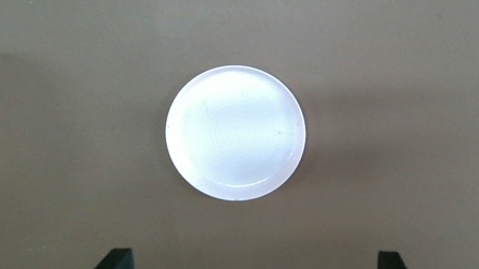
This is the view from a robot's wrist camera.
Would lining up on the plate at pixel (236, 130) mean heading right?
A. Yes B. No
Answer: B. No
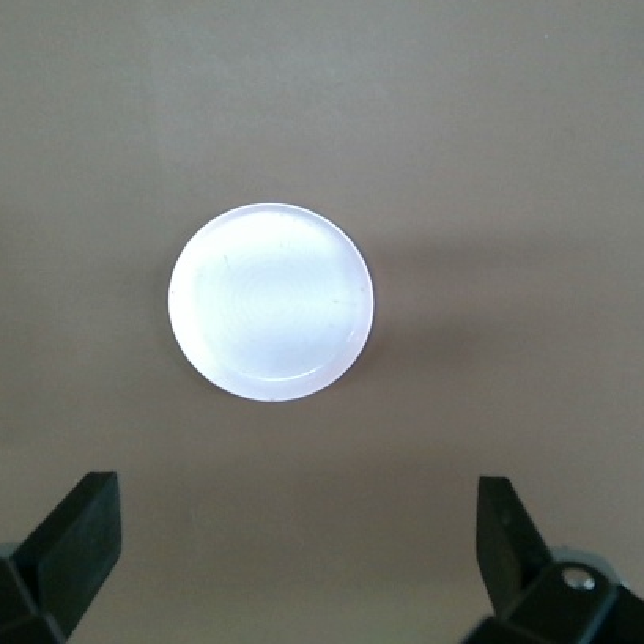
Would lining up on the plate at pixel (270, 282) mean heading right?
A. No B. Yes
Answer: A. No
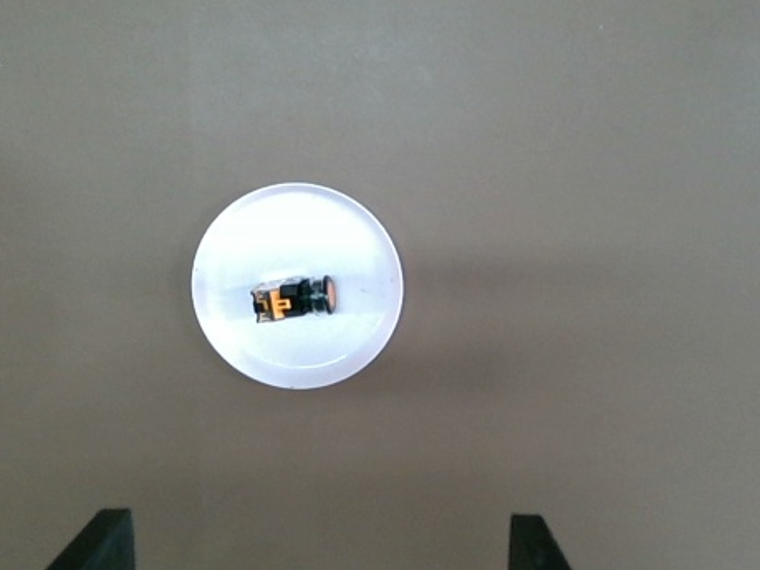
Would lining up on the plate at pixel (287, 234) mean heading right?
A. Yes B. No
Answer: B. No
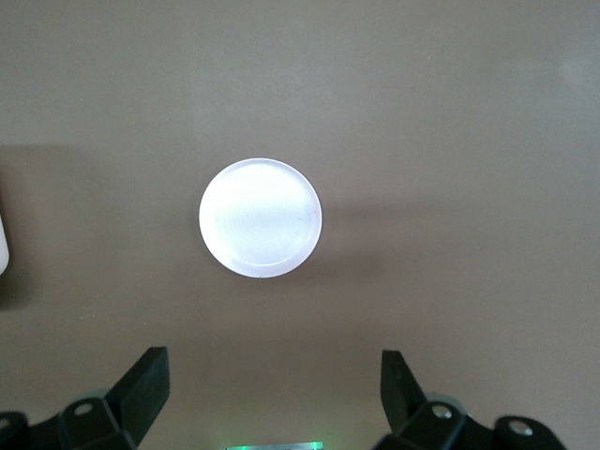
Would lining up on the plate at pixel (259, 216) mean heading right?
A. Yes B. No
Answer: B. No
